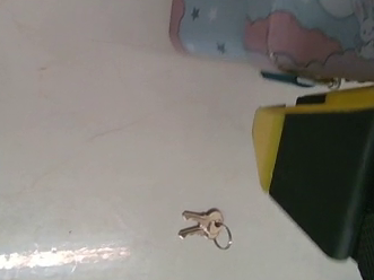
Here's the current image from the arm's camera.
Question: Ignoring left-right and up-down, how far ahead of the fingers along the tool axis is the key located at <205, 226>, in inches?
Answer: 5.3 in

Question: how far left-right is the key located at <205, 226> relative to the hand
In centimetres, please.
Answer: 4.2 cm right

